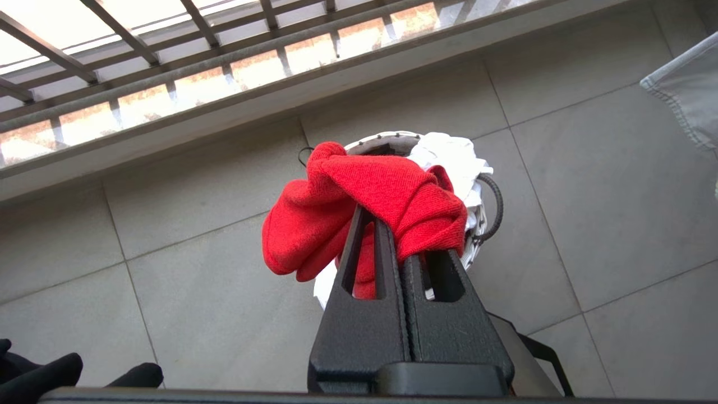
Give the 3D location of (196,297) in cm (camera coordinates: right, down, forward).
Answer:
(-48.6, 27.8, 110.2)

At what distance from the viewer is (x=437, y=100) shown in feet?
3.823

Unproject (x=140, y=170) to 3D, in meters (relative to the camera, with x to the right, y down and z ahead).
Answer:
(-0.661, -0.106, 1.114)

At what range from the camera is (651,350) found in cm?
110.9

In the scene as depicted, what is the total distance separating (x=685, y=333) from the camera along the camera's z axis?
1.117m

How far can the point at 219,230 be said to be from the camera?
111.7cm

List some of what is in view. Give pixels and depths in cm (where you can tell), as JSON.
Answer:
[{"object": "garment", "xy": [370, 202]}, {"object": "tiled floor", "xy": [589, 185], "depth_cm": 114.1}, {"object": "laundry basket", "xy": [500, 203]}]

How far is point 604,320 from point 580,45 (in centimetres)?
88.9

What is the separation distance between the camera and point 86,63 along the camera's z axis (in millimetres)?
754

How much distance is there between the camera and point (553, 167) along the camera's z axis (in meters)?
1.144

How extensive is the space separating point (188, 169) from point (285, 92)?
41.5 cm

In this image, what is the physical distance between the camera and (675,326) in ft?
3.661

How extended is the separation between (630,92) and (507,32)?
0.476 meters

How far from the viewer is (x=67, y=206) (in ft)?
3.601

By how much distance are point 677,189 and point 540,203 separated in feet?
1.487
